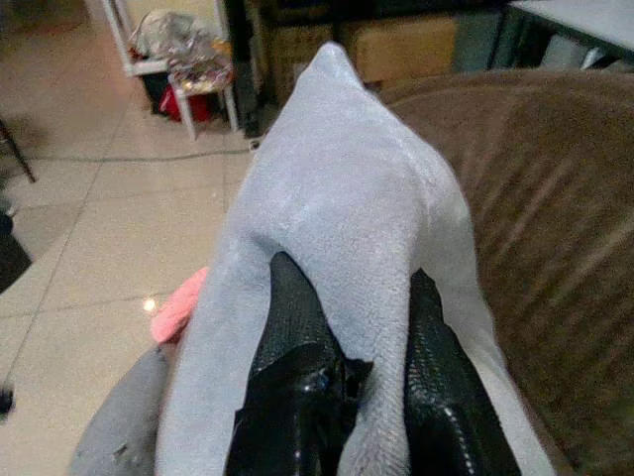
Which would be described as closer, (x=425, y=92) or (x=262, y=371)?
(x=262, y=371)

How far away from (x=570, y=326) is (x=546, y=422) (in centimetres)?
13.0

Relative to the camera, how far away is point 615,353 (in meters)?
0.414

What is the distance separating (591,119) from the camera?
0.480 meters

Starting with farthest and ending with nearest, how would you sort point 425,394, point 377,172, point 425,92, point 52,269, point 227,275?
point 52,269, point 425,92, point 227,275, point 377,172, point 425,394

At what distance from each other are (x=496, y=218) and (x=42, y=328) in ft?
3.837

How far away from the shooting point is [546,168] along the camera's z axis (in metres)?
0.504

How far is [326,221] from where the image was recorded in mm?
79

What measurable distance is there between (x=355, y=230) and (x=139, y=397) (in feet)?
2.257

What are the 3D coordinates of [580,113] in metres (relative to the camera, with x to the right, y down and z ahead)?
(0.324, -0.148, 0.491)

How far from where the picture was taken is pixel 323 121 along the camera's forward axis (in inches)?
5.08

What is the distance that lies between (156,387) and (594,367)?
2.013 ft

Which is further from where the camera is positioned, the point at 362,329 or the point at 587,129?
the point at 587,129

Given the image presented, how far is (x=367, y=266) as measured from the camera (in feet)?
0.218

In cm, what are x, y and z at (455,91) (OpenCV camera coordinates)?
(20.6, -21.1, 59.4)

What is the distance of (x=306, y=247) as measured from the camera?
77 millimetres

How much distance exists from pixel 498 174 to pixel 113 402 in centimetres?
68.2

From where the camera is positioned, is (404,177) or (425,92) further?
(425,92)

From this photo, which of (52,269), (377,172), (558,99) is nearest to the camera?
(377,172)

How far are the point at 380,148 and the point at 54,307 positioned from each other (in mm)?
1315

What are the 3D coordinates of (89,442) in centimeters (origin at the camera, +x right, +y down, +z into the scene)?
(-33.5, 30.9, 59.5)

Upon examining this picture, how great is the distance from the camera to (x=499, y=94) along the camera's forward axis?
1.845 ft

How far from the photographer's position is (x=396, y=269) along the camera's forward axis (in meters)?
0.066
